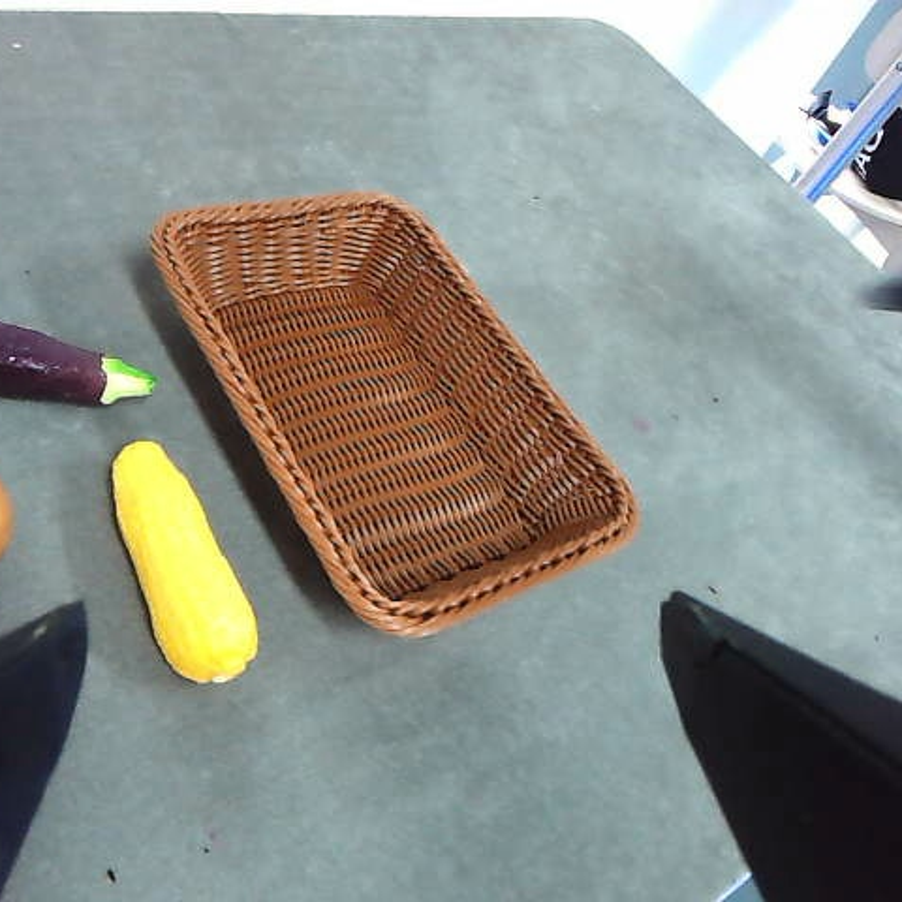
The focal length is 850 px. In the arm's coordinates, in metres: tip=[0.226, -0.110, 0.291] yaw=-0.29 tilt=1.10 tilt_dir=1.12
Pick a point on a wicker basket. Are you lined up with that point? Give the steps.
Wicker basket: pixel (444, 483)
Going straight down, the gripper lands: below the picture
Error right in the picture ≈ 0.122 m
Error up in the picture ≈ 0.260 m
Picture right, in the arm's axes = (cos(yaw), sin(yaw)) = (cos(-0.29), sin(-0.29)) = (0.958, -0.286)
Picture up, in the arm's axes = (-sin(yaw), cos(yaw)) = (0.286, 0.958)
Move = error right × picture right + error up × picture up = 0.122 × (0.958, -0.286) + 0.260 × (0.286, 0.958) = (0.191, 0.214) m
Goal = tip + move = (0.226, -0.110) + (0.191, 0.214) = (0.417, 0.104) m
Distance to move = √(0.191² + 0.214²) = 0.287 m
Lined up (within 0.02 m)? 0.287 ≥ 0.02, so no
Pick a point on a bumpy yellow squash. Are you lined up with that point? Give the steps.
Bumpy yellow squash: pixel (202, 615)
Going straight down, the gripper lands: below the picture
Error right in the picture ≈ -0.012 m
Error up in the picture ≈ 0.132 m
Picture right, in the arm's axes = (cos(yaw), sin(yaw)) = (cos(-0.29), sin(-0.29)) = (0.958, -0.286)
Picture up, in the arm's axes = (-sin(yaw), cos(yaw)) = (0.286, 0.958)
Move = error right × picture right + error up × picture up = -0.012 × (0.958, -0.286) + 0.132 × (0.286, 0.958) = (0.026, 0.130) m
Goal = tip + move = (0.226, -0.110) + (0.026, 0.130) = (0.252, 0.020) m
Distance to move = √(0.026² + 0.130²) = 0.133 m
Lined up (within 0.02 m)? 0.133 ≥ 0.02, so no
